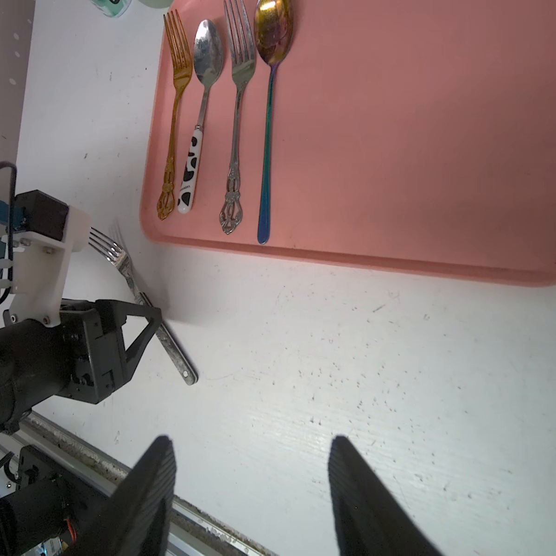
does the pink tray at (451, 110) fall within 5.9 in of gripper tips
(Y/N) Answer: N
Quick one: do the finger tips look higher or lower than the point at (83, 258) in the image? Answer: lower
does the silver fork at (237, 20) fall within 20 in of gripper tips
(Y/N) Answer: Y
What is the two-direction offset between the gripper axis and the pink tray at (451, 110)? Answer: 5.6 in to the right, then 3.4 in up
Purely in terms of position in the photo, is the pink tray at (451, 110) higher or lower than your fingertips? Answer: higher
